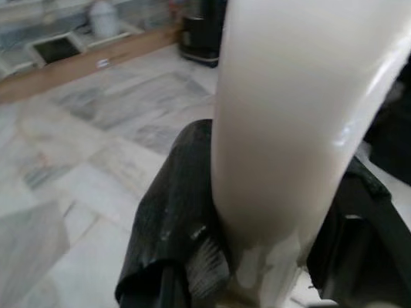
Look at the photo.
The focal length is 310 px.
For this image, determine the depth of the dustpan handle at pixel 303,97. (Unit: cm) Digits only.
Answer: 6.8
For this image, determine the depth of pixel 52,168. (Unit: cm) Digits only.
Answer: 112.4
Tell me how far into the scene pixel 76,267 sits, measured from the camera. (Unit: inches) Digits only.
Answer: 34.3
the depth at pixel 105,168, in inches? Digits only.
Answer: 44.0
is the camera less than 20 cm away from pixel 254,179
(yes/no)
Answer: yes
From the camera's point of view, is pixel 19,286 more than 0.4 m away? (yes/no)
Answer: yes
